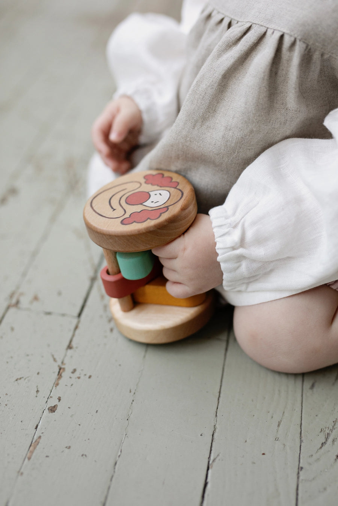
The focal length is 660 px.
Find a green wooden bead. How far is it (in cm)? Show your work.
Position in the image: (135, 264)
Opposite edges: (119, 265), (153, 262)
Size in the image = √((153 − 119)² + (265 − 262)²) = 34 px
Actual size ≈ 2.4 cm
Distance from the camera = focal length × actual size ÷ size in the image = 660 × 2.4 ÷ 34 = 46.6 cm
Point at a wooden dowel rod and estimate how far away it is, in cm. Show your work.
Position in the image: (115, 271)
Opposite edges: (104, 248), (129, 310)
Size in the image = √((129 − 104)² + (310 − 248)²) = 67 px
Actual size ≈ 4.8 cm
Distance from the camera = focal length × actual size ÷ size in the image = 660 × 4.8 ÷ 67 = 47.3 cm
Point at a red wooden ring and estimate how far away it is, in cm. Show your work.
Position in the image: (126, 285)
Opposite edges: (104, 287), (161, 273)
Size in the image = √((161 − 104)² + (287 − 273)²) = 59 px
Actual size ≈ 4.2 cm
Distance from the camera = focal length × actual size ÷ size in the image = 660 × 4.2 ÷ 59 = 47.0 cm
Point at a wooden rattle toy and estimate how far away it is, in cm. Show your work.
Position in the image: (132, 259)
Opposite edges: (132, 173), (159, 342)
Size in the image = √((159 − 132)² + (342 − 173)²) = 171 px
Actual size ≈ 11.8 cm
Distance from the camera = focal length × actual size ÷ size in the image = 660 × 11.8 ÷ 171 = 45.5 cm
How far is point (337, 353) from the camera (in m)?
0.447
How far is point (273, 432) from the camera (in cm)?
43.3
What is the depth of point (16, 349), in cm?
48.8
